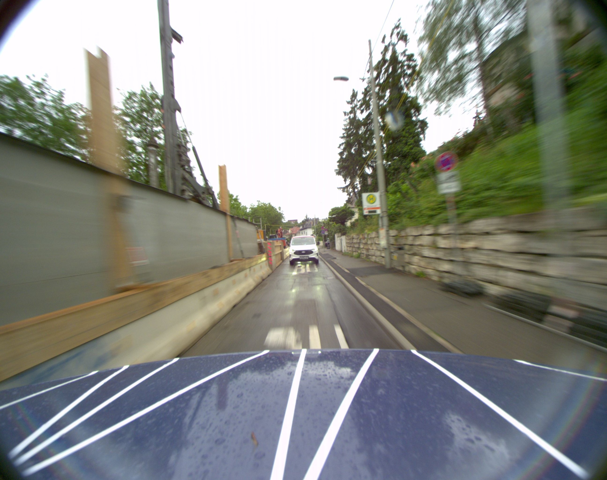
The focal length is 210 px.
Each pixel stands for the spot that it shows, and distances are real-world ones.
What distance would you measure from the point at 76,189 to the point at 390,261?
9.02 meters

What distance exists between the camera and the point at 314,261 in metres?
16.3

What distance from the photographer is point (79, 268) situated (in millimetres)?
2355

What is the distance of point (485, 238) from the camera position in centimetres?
461

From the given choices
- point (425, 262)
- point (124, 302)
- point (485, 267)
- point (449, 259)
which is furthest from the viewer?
point (425, 262)

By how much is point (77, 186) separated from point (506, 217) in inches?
263

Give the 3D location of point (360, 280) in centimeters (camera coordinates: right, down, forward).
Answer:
(198, 136, 757)

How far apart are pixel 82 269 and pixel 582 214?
6532 millimetres

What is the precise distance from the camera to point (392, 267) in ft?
30.0

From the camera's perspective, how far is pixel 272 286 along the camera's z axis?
8221 mm

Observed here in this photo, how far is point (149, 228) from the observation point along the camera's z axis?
11.3ft

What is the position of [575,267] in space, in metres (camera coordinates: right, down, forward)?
(3.42, 0.32, 2.70)

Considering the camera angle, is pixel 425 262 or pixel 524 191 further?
pixel 425 262

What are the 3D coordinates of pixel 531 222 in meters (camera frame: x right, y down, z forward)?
(3.85, -0.33, 3.62)

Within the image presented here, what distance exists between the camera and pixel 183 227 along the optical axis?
14.2 feet

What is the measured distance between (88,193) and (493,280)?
260 inches

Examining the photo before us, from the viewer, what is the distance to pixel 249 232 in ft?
30.9

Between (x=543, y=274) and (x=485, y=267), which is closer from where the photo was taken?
(x=543, y=274)

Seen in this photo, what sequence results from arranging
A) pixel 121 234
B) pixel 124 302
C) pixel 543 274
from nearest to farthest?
pixel 124 302 < pixel 121 234 < pixel 543 274

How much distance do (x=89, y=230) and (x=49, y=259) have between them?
0.50m

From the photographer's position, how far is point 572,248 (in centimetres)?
301

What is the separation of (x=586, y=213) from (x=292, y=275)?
29.3ft

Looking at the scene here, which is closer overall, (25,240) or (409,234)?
(25,240)
